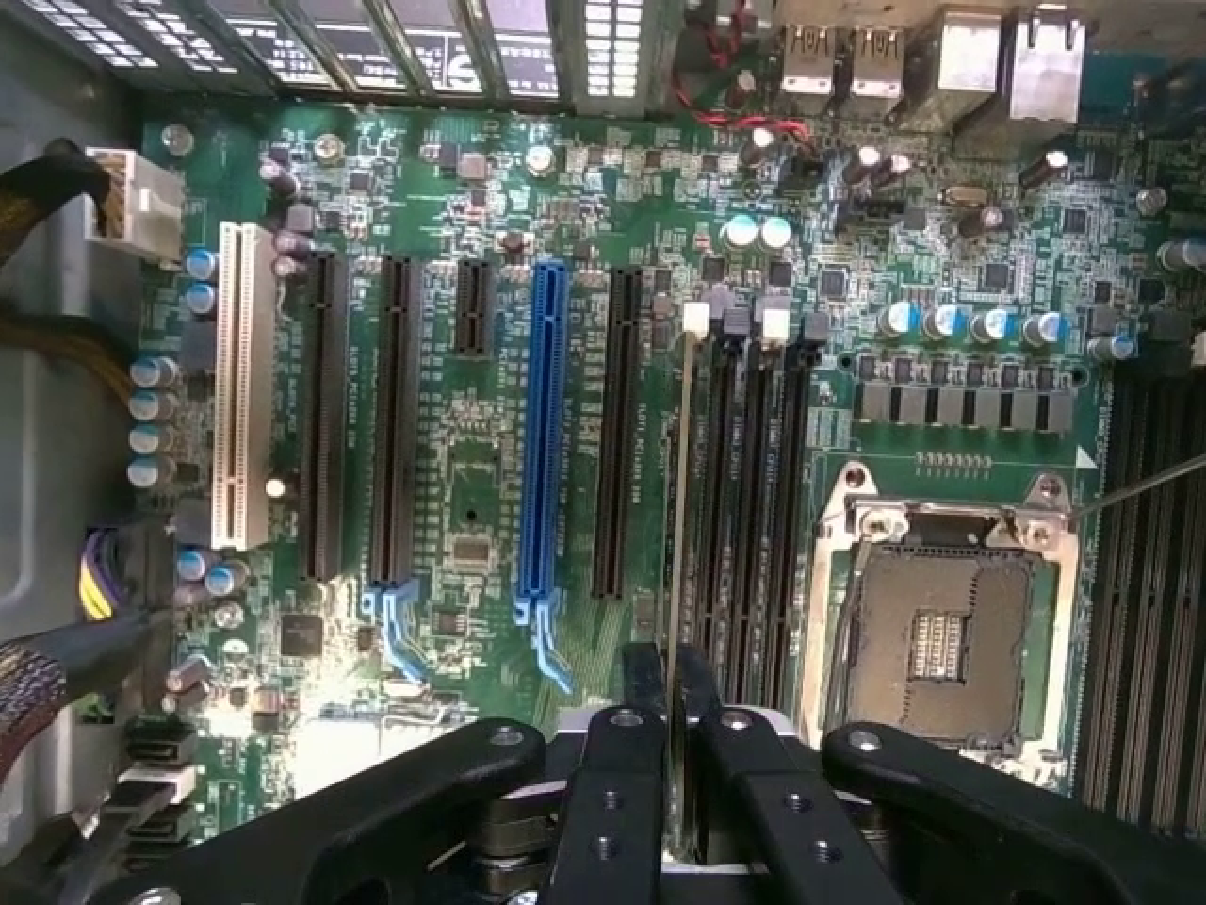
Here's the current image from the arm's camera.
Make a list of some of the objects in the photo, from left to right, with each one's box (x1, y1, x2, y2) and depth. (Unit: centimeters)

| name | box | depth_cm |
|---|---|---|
| green motherboard | [143, 102, 1178, 835] | 19.9 |
| red wire | [671, 0, 808, 141] | 17.8 |

